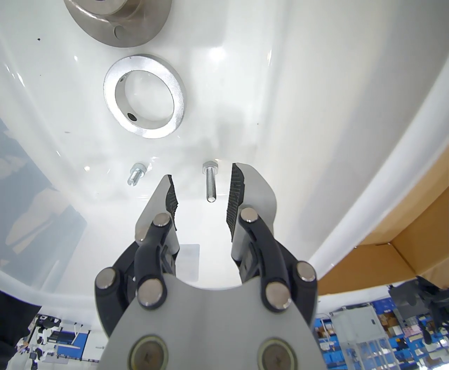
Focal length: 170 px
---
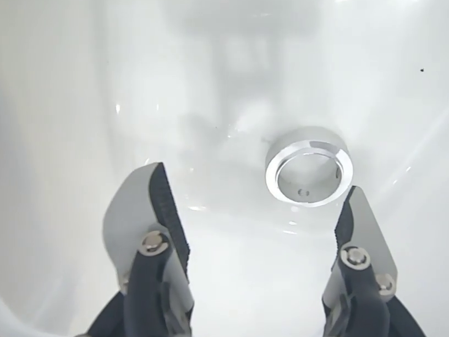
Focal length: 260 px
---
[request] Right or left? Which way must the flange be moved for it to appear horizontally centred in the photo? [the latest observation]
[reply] left
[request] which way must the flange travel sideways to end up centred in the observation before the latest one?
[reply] right
